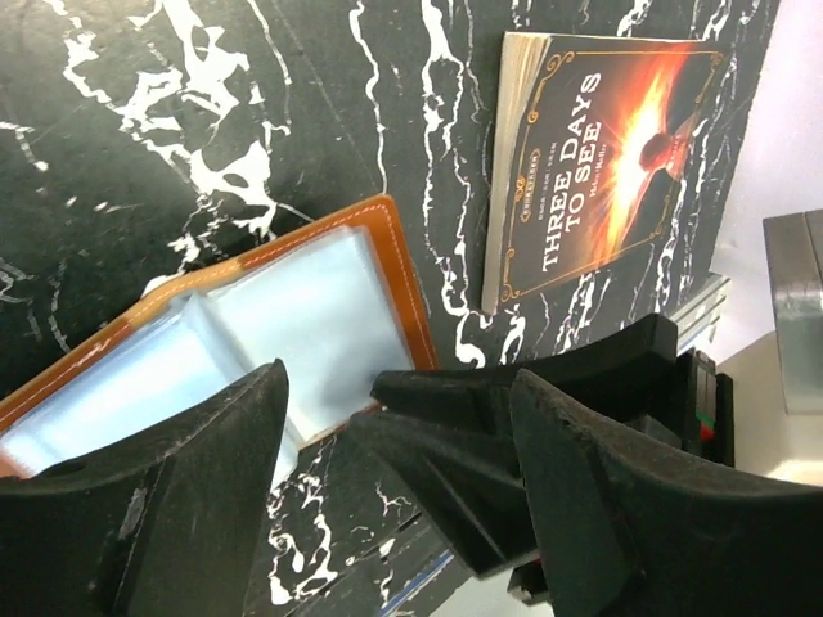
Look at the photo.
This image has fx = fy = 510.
In the left-right direction, how far is the fiery cover near (598, 154) from the fingers (centimetres)?
=> right by 11.7
Looking at this photo, what's the depth of the fiery cover near (598, 154) (centimetres)? Digits only.
=> 29.7
